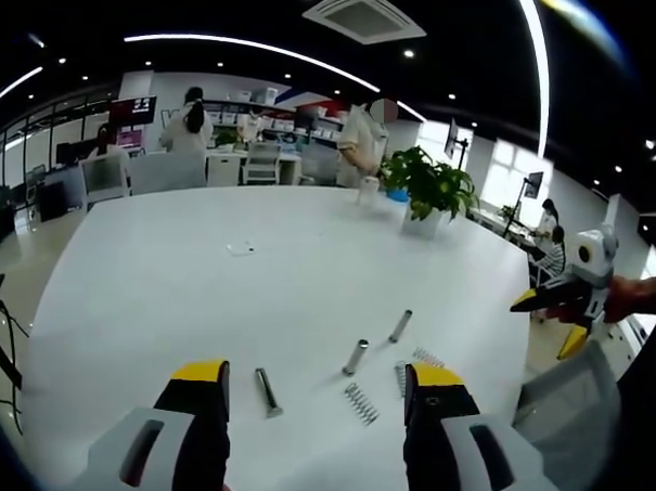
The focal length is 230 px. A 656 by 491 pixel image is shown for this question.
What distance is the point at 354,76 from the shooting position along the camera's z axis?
12.646 ft

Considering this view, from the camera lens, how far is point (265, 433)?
161 mm

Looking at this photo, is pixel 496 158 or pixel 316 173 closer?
pixel 316 173

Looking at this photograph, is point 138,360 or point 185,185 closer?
point 138,360

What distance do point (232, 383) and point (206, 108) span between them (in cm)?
576.7

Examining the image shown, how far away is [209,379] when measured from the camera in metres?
0.073

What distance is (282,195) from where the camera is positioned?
0.968 meters

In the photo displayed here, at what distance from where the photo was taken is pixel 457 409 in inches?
2.28

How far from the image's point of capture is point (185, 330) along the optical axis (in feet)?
0.818

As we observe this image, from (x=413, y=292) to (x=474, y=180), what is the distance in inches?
224.69

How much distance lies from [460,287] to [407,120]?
6920mm

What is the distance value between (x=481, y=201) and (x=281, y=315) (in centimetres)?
583.6

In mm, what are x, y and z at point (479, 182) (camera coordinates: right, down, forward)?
(3716, -1599, 4583)

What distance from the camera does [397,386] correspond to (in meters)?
0.242

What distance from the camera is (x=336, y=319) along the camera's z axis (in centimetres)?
34.2

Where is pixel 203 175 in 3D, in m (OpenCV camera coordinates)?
(-0.699, -0.410, 1.119)

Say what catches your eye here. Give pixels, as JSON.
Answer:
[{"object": "person", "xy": [189, 119]}]

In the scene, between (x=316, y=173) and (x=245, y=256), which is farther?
(x=316, y=173)
